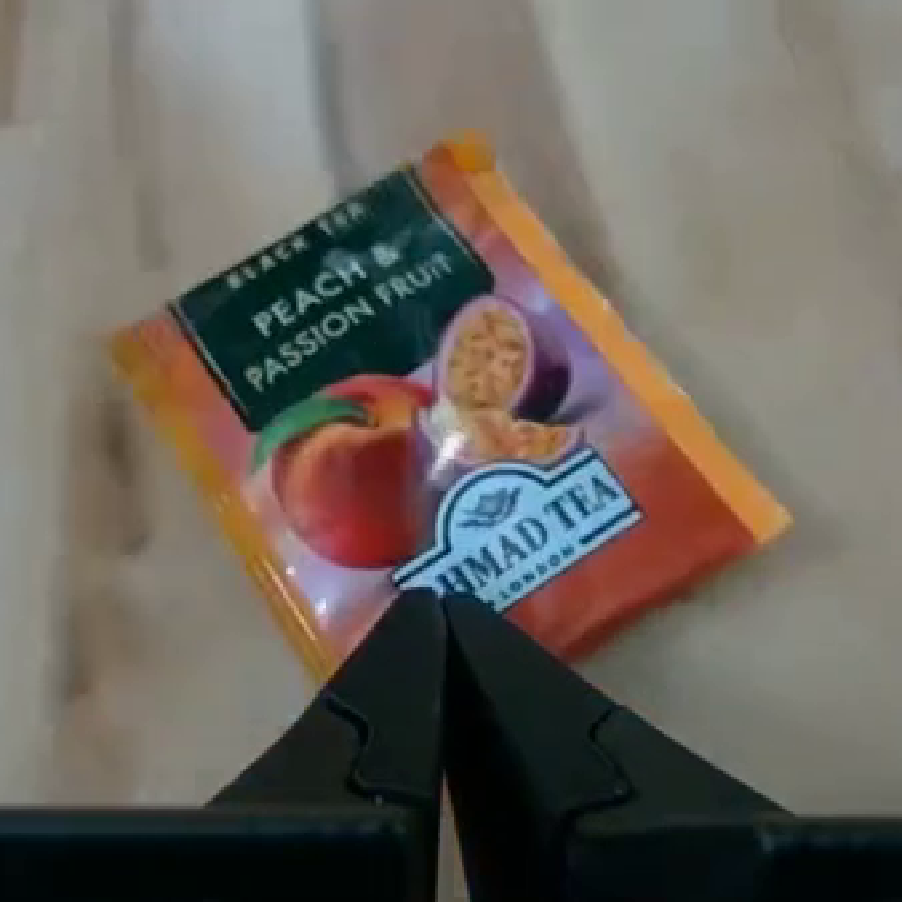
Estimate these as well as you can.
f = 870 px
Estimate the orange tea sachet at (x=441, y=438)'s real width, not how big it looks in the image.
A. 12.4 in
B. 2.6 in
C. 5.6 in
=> B.
